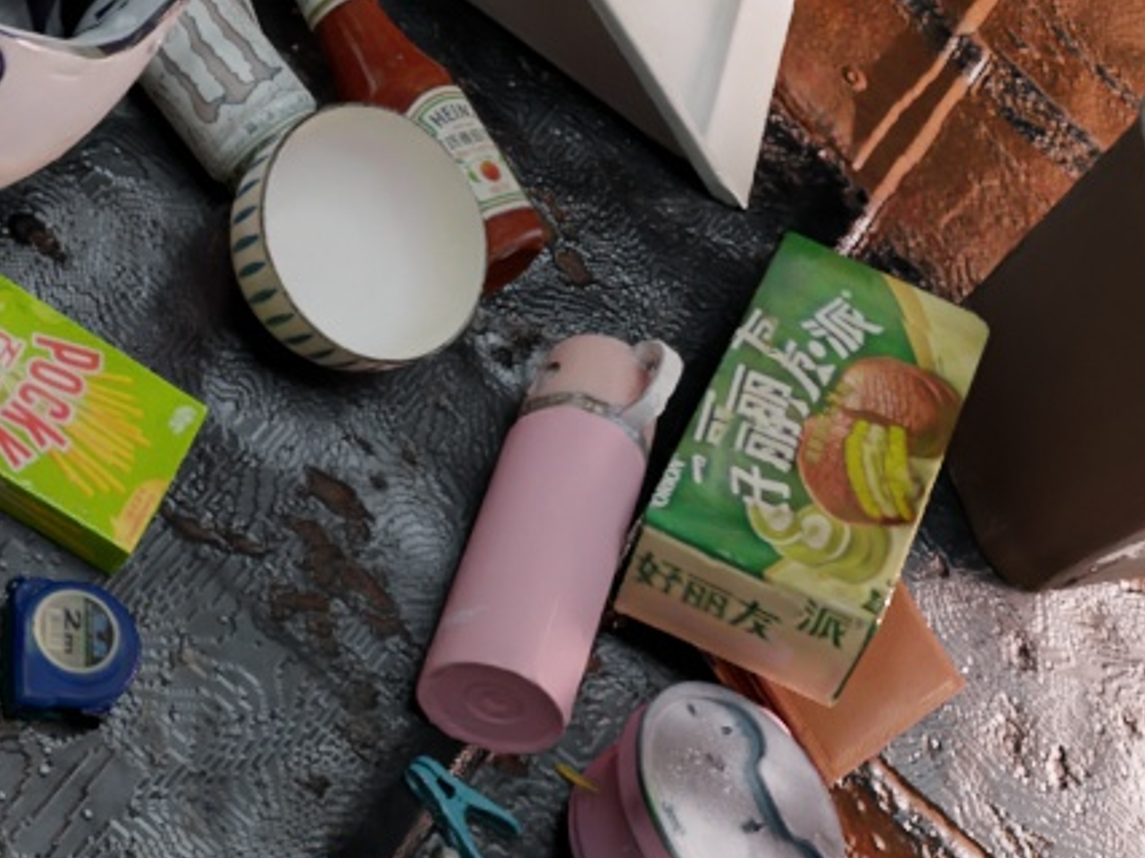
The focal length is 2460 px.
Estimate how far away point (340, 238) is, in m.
1.050
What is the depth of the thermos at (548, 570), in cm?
107.3
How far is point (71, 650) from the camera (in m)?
0.942
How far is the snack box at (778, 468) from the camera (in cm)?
115.1
